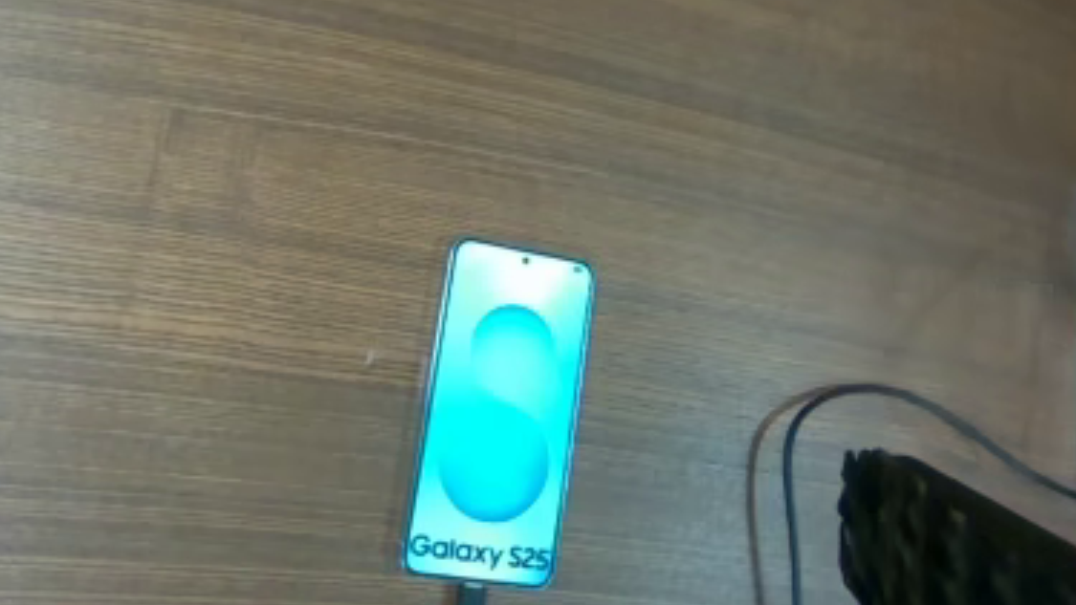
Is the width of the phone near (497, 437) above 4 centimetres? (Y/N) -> Y
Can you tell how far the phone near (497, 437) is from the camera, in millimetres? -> It's roughly 413 millimetres from the lens.
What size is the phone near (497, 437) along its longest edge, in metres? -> I'd say 0.145 metres.
